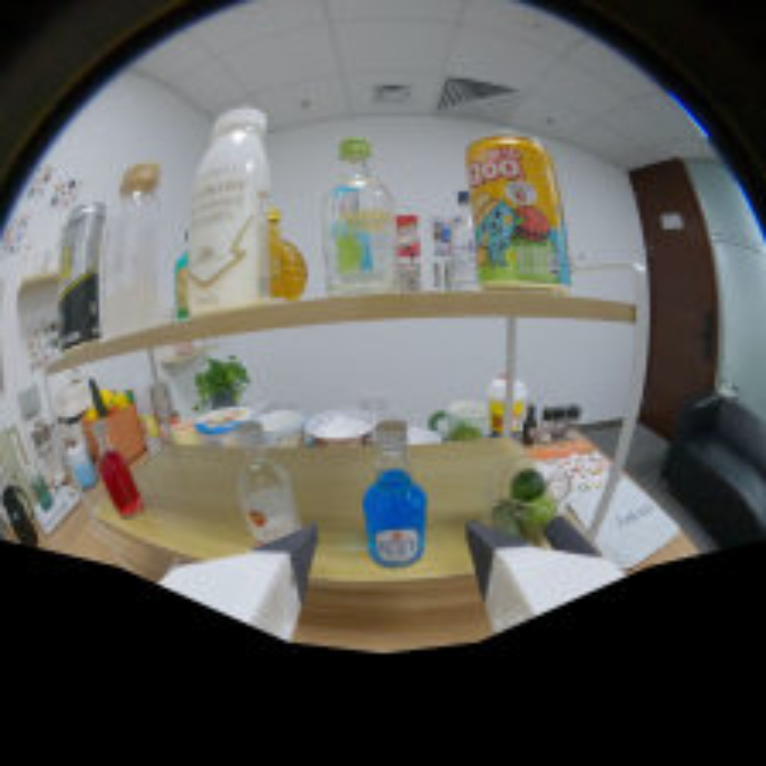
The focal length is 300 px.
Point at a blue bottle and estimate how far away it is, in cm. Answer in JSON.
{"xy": [394, 507], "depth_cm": 16.3}
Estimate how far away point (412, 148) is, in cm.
160.1
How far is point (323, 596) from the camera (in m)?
0.294
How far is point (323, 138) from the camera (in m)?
1.576
